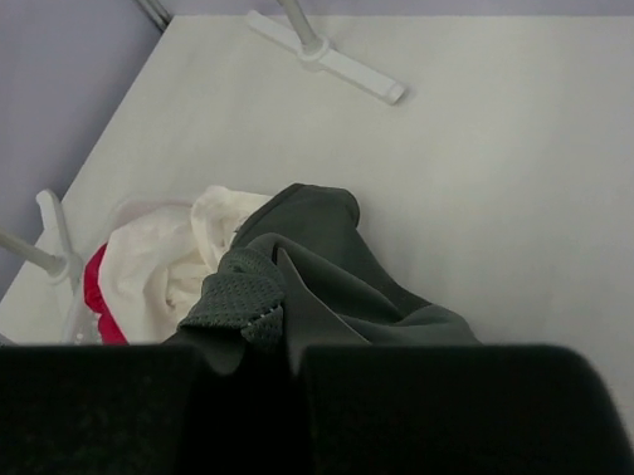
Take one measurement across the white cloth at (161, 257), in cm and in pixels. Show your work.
Physical size ≈ 18.2 cm
Edges: (116, 321), (210, 188)
Size in pixels = √((210 - 116)² + (321 - 188)²) = 163 px
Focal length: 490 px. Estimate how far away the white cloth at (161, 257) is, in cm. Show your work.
Depth = focal length · physical size / size in pixels = 490 · 18.2 / 163 = 54.7 cm
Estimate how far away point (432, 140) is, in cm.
64.9
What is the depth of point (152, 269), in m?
0.525
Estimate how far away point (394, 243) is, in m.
0.604
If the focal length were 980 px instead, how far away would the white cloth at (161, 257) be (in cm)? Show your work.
Depth = focal length · physical size / size in pixels = 980 · 18.2 / 163 = 109.4 cm
